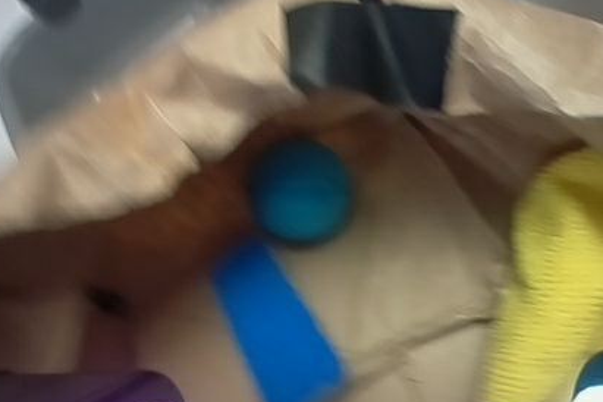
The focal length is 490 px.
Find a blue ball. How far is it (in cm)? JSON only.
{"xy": [302, 191], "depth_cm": 17.6}
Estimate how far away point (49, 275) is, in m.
0.138
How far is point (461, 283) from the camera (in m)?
0.178
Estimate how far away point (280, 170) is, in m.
0.176
